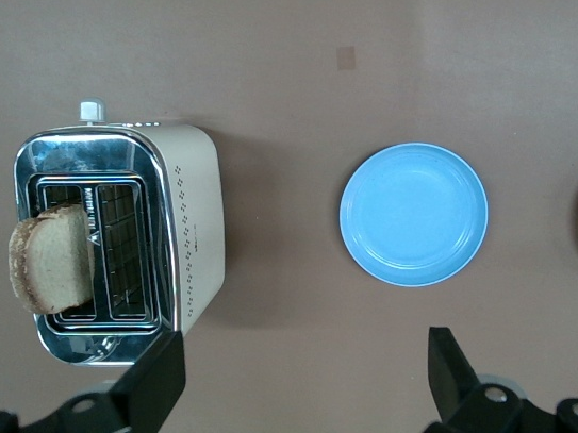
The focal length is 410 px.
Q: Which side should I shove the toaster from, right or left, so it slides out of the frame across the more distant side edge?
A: left
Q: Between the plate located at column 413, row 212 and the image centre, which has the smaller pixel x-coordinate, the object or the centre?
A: the centre
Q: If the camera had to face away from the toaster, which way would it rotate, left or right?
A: right
